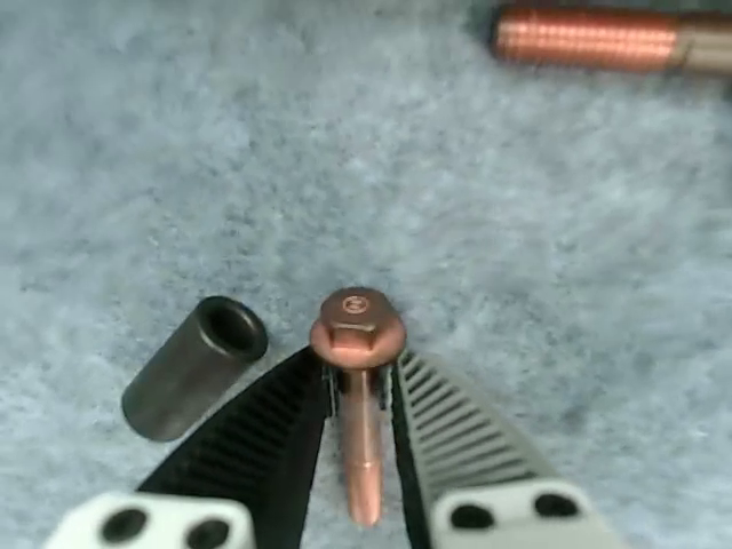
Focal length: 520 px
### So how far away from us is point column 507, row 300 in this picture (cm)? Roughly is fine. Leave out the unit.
12

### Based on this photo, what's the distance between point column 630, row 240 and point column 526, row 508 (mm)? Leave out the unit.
63

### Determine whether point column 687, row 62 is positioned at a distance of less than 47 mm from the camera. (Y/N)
N

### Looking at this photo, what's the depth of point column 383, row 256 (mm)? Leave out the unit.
113

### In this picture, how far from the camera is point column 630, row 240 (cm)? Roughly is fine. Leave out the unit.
11

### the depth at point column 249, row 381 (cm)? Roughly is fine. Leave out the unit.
13

